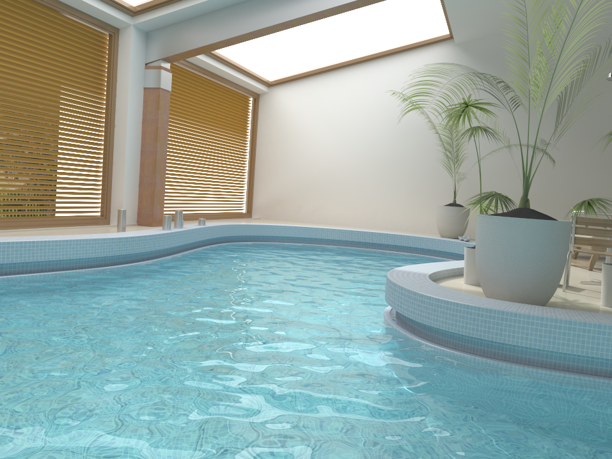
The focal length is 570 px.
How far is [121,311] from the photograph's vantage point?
4234 millimetres

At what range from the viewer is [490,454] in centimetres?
222

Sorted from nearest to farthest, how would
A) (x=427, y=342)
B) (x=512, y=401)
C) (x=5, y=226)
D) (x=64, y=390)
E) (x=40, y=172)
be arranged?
1. (x=64, y=390)
2. (x=512, y=401)
3. (x=427, y=342)
4. (x=5, y=226)
5. (x=40, y=172)

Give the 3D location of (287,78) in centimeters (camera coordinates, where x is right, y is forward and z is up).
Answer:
(-44, 1335, 355)

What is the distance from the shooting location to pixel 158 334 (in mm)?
3663

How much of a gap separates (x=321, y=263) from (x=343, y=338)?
13.6ft

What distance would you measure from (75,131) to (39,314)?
505cm

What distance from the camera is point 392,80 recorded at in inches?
499

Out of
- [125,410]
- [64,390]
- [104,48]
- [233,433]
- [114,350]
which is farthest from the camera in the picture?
[104,48]

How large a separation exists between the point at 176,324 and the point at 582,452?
2.62m

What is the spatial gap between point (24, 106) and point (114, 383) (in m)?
5.95

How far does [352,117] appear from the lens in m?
13.0

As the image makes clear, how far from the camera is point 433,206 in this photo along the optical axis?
12.5 metres

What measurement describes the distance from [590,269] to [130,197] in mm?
6645

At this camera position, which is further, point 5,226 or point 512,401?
point 5,226

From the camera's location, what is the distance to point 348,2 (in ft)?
25.9

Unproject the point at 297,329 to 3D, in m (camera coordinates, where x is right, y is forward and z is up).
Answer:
(-0.06, 4.04, -0.71)

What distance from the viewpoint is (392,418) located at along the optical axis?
2523mm

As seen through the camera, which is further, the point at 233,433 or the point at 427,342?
the point at 427,342

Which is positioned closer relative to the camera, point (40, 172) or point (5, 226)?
point (5, 226)

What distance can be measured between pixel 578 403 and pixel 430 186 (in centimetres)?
990

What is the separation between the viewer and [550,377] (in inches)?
130

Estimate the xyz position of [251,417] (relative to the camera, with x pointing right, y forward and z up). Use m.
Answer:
(-0.23, 2.43, -0.80)
